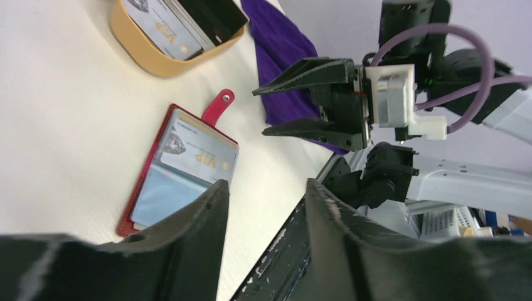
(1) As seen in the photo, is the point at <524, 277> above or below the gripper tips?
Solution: In the photo, the point at <524, 277> is below the gripper tips.
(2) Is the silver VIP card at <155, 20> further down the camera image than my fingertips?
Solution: No.
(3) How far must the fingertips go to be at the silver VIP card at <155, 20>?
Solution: About 26.7 cm straight-line.
